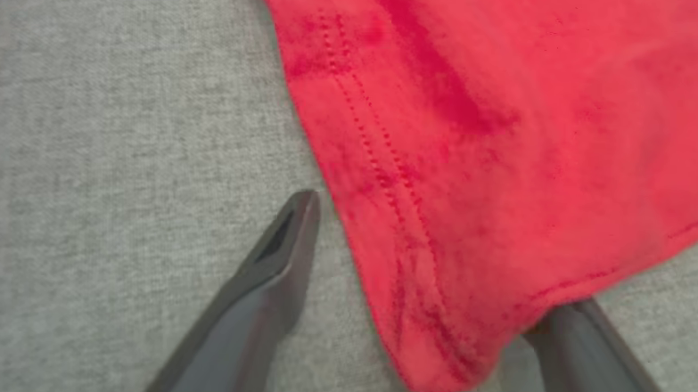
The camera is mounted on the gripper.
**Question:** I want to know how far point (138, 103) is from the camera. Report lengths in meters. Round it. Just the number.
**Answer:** 0.10

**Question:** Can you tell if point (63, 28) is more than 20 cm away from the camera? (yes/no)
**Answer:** No

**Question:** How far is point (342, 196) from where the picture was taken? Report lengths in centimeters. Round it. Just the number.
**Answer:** 10

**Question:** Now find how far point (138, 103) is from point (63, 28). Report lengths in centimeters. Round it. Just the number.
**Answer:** 3

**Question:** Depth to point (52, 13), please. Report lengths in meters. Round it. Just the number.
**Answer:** 0.12

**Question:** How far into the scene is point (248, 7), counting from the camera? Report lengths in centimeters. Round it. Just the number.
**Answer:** 12

